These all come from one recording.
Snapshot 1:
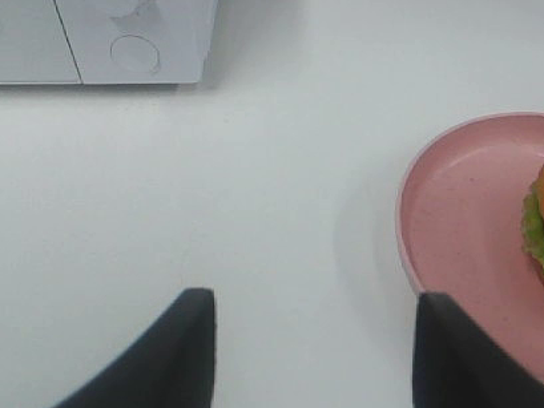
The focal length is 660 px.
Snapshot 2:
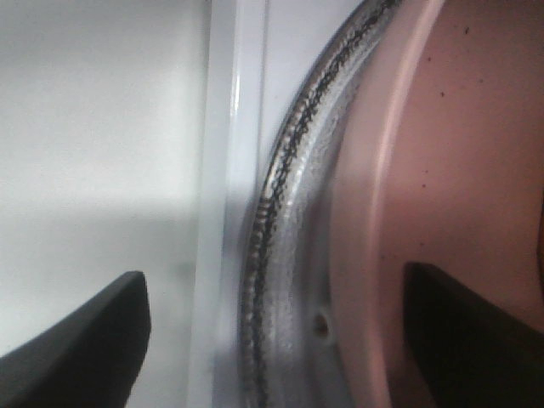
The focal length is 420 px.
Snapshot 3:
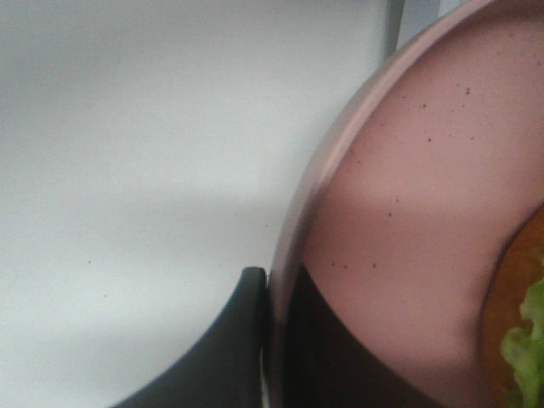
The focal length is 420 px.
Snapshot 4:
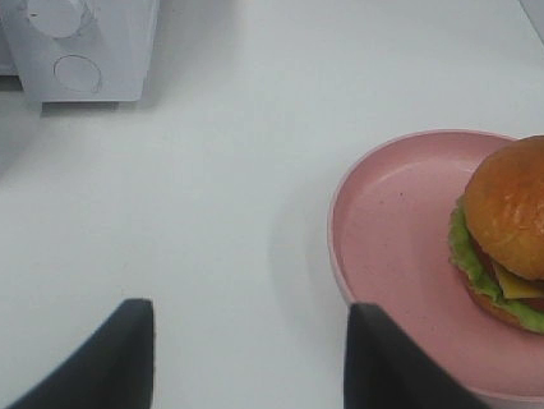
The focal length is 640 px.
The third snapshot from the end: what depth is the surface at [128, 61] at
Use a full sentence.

The estimated depth of the surface at [128, 61] from the camera is 14.9cm.

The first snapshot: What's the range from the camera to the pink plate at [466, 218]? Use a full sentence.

The z-distance from the camera to the pink plate at [466, 218] is 42.5cm.

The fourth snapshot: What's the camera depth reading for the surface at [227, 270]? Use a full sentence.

The camera is separated from the surface at [227, 270] by 43.0cm.

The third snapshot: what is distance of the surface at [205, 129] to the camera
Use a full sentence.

The distance between the lens and the surface at [205, 129] is 18.7cm.

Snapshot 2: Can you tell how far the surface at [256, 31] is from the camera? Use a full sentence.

Relative to the camera, the surface at [256, 31] sits at a depth of 11.9cm.

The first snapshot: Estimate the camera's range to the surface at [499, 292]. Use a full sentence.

The surface at [499, 292] lies at roughly 39.3cm from the camera.

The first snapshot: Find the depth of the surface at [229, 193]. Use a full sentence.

The camera is separated from the surface at [229, 193] by 47.0cm.

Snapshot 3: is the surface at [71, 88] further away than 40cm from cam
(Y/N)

N.

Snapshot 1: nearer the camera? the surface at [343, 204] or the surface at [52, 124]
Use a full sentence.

Of the surface at [343, 204] and the surface at [52, 124], the lower depth value goes to the surface at [343, 204].

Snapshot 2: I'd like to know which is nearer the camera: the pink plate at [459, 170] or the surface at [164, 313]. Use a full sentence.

Of the pink plate at [459, 170] and the surface at [164, 313], the shallower in depth is the pink plate at [459, 170].

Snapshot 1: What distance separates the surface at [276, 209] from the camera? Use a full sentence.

Measured from the camera, the surface at [276, 209] is 45.8cm away.

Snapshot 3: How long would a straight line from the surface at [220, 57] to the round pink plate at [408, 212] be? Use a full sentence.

Between the surface at [220, 57] and the round pink plate at [408, 212], the distance is 10.3cm.

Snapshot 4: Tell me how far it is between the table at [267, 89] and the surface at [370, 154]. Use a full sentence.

A string stretched from the table at [267, 89] to the surface at [370, 154] would measure 14.4cm.

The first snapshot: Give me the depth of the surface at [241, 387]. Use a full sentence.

The surface at [241, 387] lies at roughly 38.1cm from the camera.

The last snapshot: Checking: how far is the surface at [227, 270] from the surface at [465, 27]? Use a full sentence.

The distance from the surface at [227, 270] to the surface at [465, 27] is 35.2cm.

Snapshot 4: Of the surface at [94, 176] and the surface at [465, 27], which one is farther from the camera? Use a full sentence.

Out of the surface at [465, 27] and the surface at [94, 176], the one further from the camera is the surface at [465, 27].

